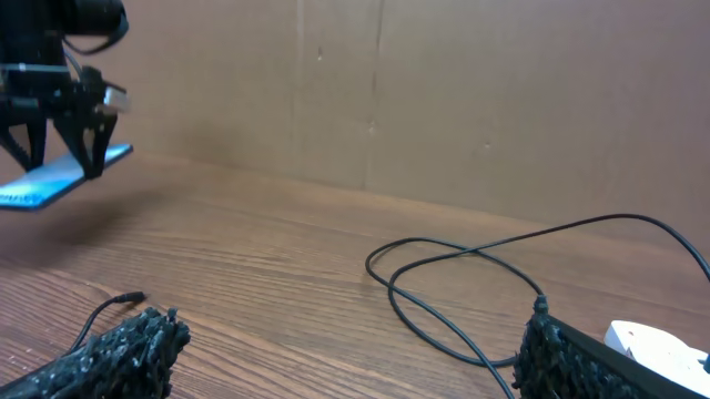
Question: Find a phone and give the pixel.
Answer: (61, 176)

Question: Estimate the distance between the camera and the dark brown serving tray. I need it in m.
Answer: The camera can't see the dark brown serving tray from here.

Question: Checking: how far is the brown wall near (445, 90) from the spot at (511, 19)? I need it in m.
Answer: Close to 0.130 m.

